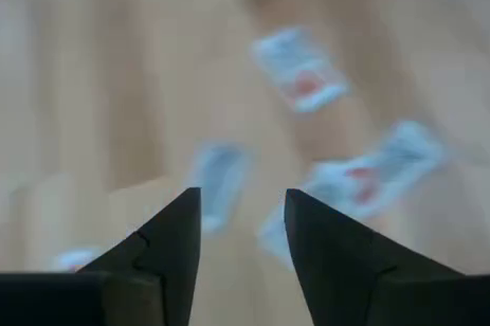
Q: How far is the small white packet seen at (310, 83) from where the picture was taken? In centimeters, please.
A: 22.7cm.
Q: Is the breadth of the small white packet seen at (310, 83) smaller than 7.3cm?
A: Yes.
